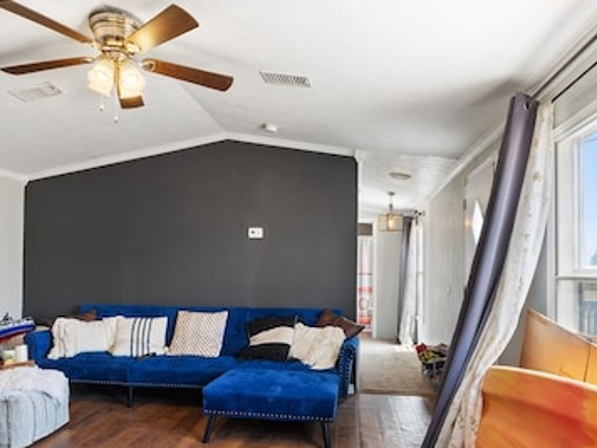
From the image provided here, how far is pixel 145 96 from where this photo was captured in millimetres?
3940

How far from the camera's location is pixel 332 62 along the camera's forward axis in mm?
2921

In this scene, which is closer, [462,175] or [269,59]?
[269,59]

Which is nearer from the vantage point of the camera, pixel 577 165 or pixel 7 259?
pixel 577 165

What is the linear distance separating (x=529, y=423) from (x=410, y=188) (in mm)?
5319

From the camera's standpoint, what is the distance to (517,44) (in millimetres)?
2461

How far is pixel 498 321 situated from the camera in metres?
2.52

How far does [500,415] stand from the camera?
2.05 meters

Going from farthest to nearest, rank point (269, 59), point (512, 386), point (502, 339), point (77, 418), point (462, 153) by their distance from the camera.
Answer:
point (462, 153) → point (77, 418) → point (269, 59) → point (502, 339) → point (512, 386)

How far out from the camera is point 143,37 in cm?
230

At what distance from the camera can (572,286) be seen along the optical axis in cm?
268

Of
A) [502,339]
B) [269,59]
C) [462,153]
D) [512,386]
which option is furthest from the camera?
[462,153]

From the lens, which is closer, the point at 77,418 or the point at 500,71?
the point at 500,71

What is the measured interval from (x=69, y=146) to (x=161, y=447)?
119 inches

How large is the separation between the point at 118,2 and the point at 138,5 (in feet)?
0.32

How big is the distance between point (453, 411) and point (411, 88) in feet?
6.31

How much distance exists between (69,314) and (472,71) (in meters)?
4.58

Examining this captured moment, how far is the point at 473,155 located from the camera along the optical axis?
4414 mm

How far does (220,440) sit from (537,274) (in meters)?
2.38

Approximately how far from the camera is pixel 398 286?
912 centimetres

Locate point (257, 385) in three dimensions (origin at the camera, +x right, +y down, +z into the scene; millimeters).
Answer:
(-302, 1171, 3464)

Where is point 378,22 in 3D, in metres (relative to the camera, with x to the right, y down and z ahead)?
(0.37, -0.94, 2.38)

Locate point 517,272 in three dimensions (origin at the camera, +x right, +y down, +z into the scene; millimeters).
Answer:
(1102, 253, 2521)
